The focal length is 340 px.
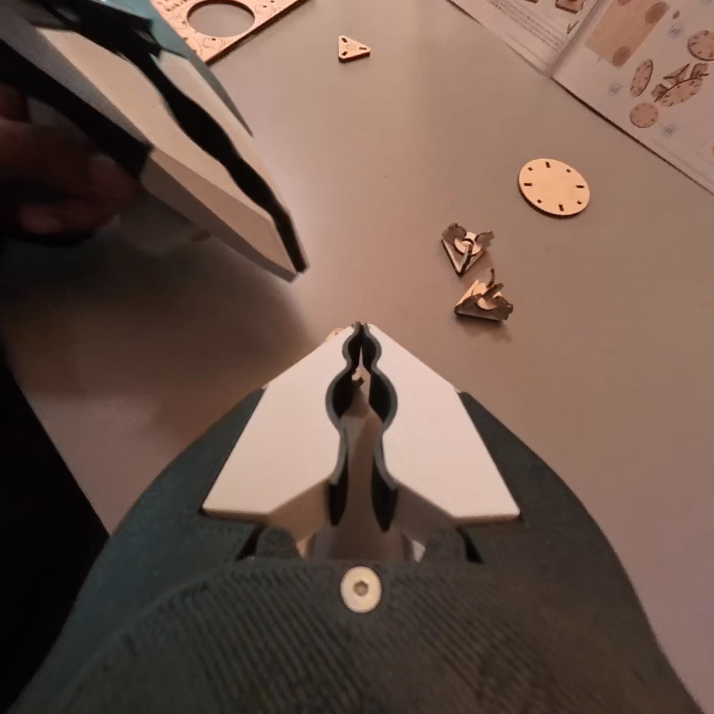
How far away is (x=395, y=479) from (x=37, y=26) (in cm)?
16.2

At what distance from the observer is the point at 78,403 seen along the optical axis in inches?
6.68

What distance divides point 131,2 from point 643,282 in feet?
1.01

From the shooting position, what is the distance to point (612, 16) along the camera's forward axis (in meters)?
0.25

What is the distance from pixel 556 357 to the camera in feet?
0.65

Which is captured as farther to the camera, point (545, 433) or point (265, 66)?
point (265, 66)

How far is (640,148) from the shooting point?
0.27m

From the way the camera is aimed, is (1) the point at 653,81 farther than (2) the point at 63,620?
Yes

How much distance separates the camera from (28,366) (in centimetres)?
17.4

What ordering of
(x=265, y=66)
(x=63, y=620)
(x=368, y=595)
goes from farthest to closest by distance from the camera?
1. (x=265, y=66)
2. (x=63, y=620)
3. (x=368, y=595)

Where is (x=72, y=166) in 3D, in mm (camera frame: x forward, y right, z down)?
(128, -106, -71)

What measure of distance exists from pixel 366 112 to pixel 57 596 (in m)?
0.34

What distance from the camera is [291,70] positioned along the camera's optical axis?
0.27 metres

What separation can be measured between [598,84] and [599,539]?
364 millimetres

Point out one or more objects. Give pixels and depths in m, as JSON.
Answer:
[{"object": "grey table", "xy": [396, 150], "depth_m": 0.247}, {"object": "punched wooden sheet", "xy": [230, 2], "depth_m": 0.288}, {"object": "loose triangle", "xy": [352, 47], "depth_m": 0.277}, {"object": "instruction sheet", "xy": [657, 54], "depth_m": 0.244}, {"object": "slotted wooden disc", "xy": [554, 187], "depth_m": 0.243}]

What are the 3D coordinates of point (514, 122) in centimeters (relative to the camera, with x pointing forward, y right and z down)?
(26.8, 12.7, -18.8)

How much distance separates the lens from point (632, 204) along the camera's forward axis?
0.25 m

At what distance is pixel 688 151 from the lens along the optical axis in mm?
255
